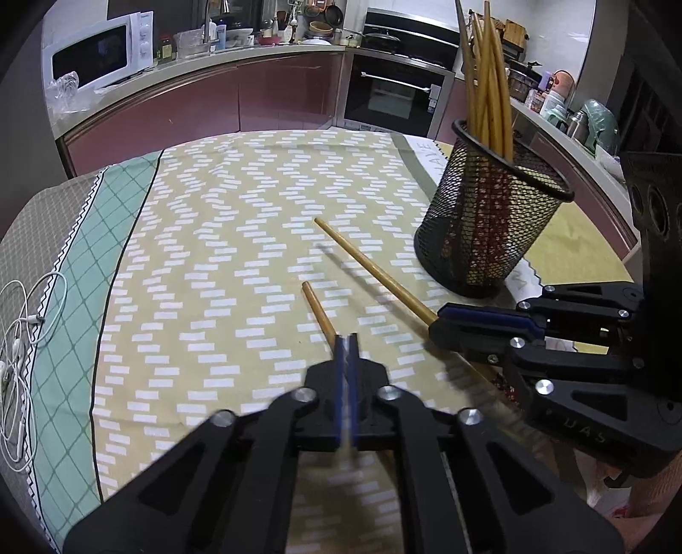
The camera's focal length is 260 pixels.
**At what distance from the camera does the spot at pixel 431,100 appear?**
roughly 169.8 centimeters

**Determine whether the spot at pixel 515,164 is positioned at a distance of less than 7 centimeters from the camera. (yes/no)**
no

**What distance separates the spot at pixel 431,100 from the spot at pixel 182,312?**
roughly 227.6 centimeters

